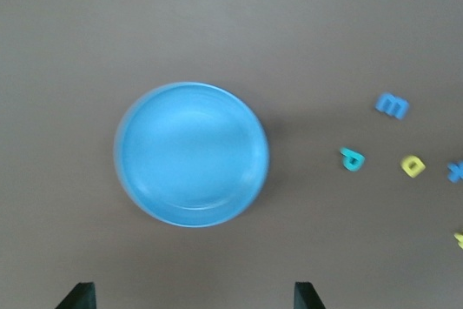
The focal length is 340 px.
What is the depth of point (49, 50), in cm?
43.4
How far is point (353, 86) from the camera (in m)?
0.442
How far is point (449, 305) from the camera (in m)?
0.530
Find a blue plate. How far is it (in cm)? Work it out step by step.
Position in the image: (192, 149)
Edge pixels: (191, 83), (191, 226)
Apparent size = 226 - 83 = 143 px
True size ~ 19.6 cm
Distance = focal length * true size / apparent size = 340 * 19.6 / 143 = 46.6 cm
